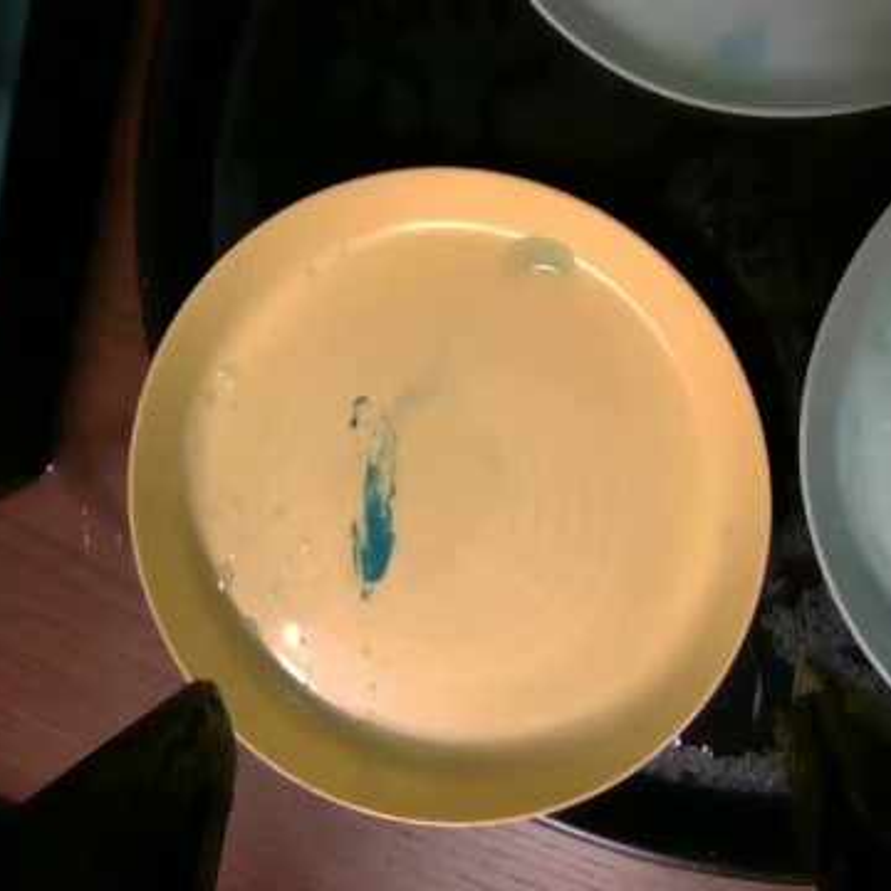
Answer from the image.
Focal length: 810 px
Prompt: how far ahead of the gripper tips is the smeared plate seen at <454, 471> along its axis
Answer in cm.
Response: 14.3 cm

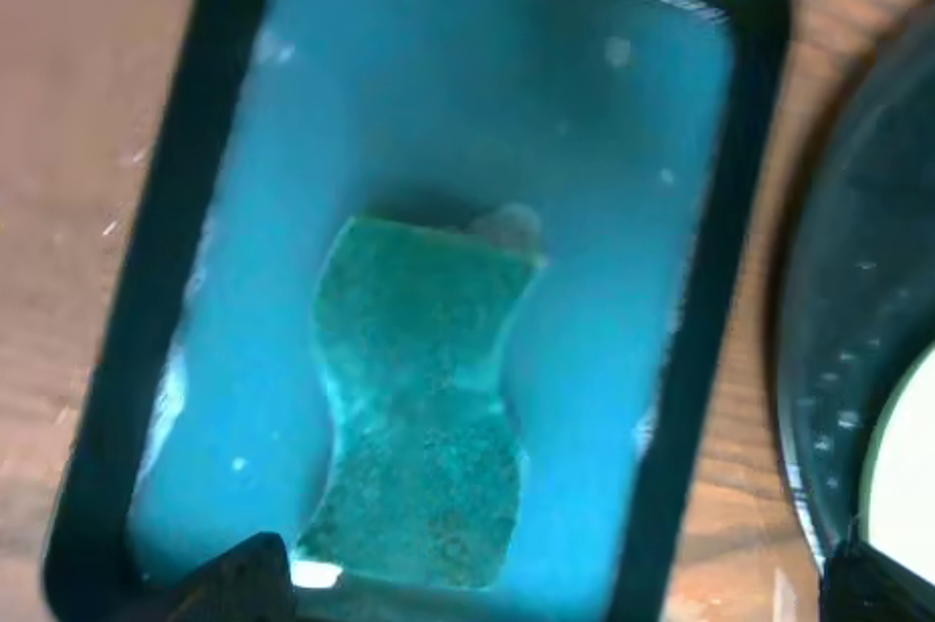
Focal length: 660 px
Prompt: how far ahead of the gripper tips is the green sponge seen at <421, 287> along its axis
Answer in cm.
Response: 14.6 cm

